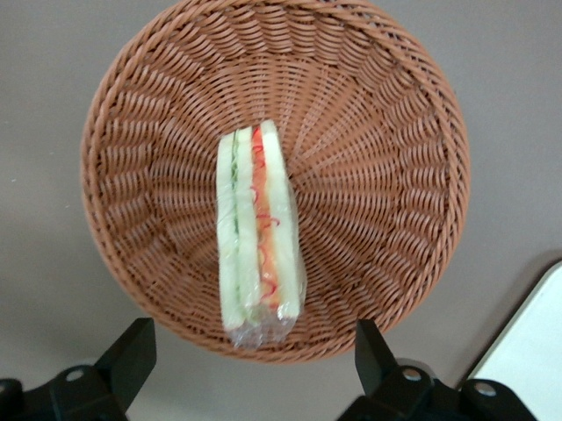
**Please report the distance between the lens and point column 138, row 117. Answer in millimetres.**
I'd say 267 millimetres.

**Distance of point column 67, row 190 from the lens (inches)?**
Point column 67, row 190 sits about 12.5 inches away.

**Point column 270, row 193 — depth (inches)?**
9.1 inches or so.

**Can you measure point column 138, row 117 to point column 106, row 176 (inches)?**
2.1 inches

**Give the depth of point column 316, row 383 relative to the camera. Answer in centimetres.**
Around 36.6 centimetres.

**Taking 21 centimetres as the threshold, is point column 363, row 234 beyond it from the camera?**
Yes

